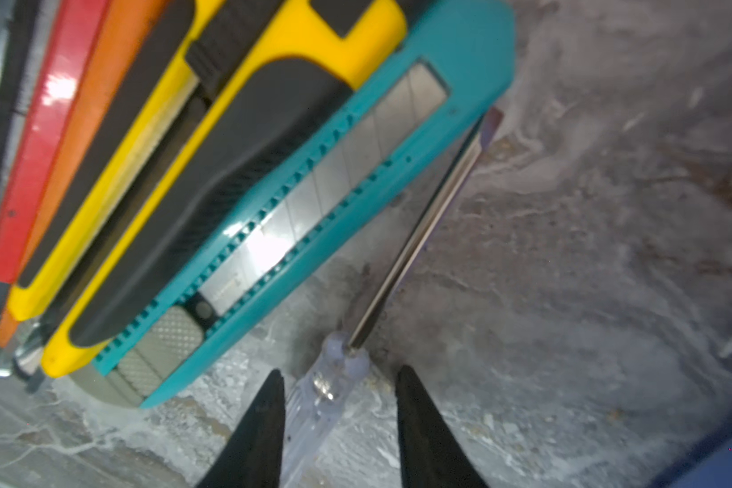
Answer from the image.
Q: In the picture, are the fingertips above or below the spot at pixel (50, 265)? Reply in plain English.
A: In the picture, the fingertips are below the spot at pixel (50, 265).
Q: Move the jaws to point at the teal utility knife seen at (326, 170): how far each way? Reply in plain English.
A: Jog 0.0 inches left and 2.5 inches up.
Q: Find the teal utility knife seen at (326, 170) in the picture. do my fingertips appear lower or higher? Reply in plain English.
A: The fingertips are lower in the picture.
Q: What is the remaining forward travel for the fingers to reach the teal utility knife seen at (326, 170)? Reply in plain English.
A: 0.3 inches.
